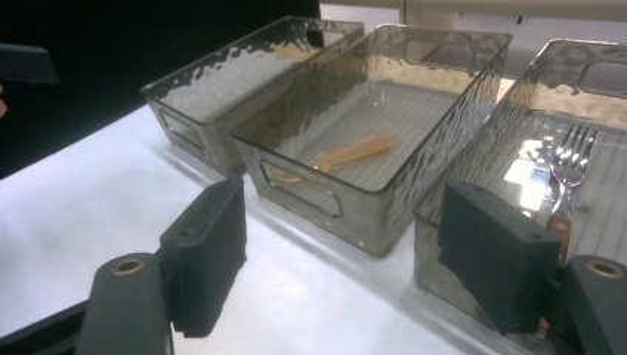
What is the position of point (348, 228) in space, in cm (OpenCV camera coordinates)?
(2.8, 3.8, 24.7)

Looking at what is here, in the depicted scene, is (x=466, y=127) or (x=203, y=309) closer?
(x=203, y=309)

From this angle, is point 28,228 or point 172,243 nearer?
point 172,243

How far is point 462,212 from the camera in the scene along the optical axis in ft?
0.283

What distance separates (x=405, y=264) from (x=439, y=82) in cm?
26.0

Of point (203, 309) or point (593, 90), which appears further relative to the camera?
point (593, 90)

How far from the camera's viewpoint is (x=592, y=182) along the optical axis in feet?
0.876

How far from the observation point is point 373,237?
9.08 inches

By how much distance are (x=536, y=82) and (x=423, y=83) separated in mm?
131

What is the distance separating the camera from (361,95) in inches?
16.77

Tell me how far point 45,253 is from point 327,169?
0.979ft

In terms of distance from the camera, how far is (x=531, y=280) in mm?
67

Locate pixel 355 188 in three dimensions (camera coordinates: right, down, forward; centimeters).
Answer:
(2.8, 0.6, 20.5)

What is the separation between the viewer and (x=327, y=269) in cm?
25.2

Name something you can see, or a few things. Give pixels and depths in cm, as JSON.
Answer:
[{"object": "fork", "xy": [567, 172], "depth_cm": 27.9}]

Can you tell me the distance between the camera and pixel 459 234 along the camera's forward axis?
8.8 centimetres

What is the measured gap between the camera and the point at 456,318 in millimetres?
208

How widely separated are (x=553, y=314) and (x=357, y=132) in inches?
12.56
